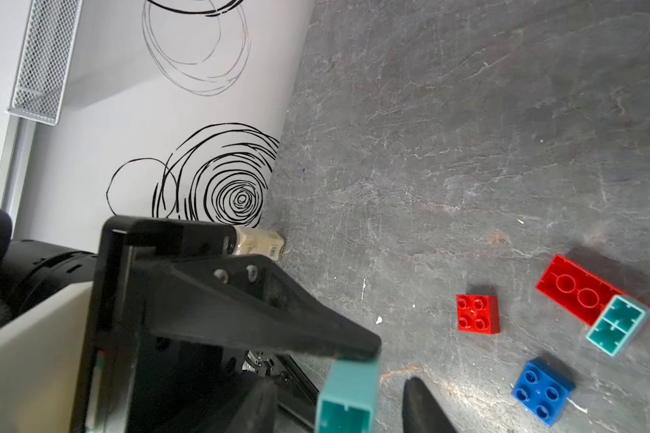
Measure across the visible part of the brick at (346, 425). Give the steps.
True size ≈ 1.5 cm
Opposite edges: (315, 423), (372, 428)
Size in the image = √((372 - 315)² + (428 - 423)²) = 57 px
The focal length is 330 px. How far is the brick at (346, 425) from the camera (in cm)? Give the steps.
Distance from the camera = focal length × true size / size in the image = 330 × 1.5 / 57 = 8.7 cm
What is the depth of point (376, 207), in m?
0.441
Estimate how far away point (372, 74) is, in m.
0.490
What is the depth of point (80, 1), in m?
0.460
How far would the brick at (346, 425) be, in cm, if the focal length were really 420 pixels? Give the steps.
Distance from the camera = focal length × true size / size in the image = 420 × 1.5 / 57 = 11.1 cm
